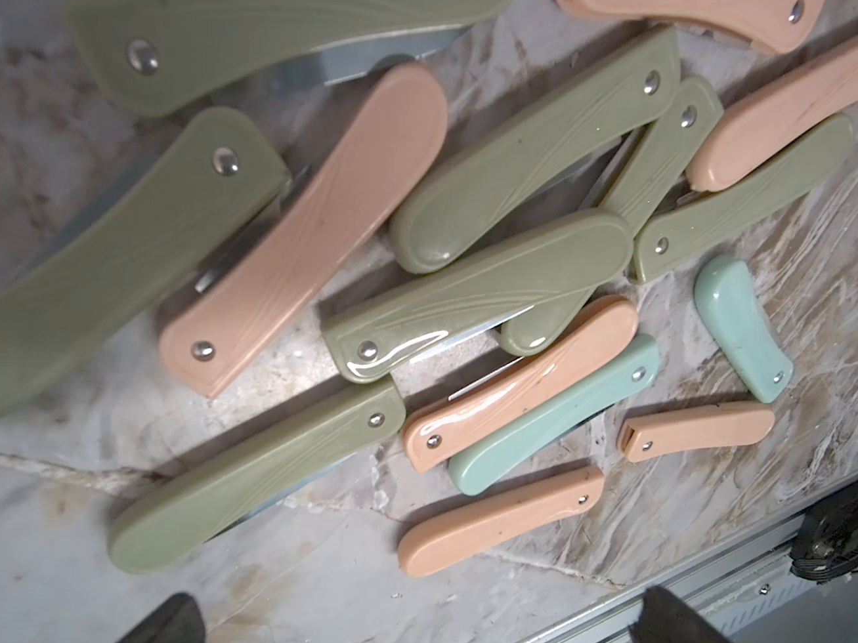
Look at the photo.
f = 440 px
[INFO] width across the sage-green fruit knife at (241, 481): 2.1 cm
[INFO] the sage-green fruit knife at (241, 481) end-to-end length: 9.6 cm
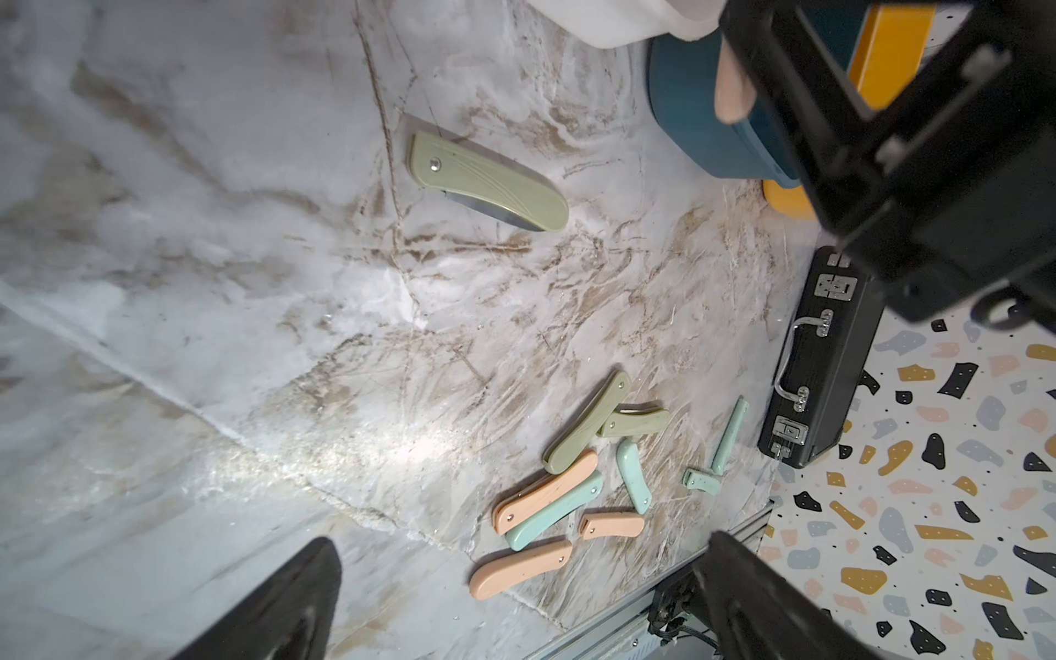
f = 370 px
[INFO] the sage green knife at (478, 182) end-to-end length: 9.9 cm
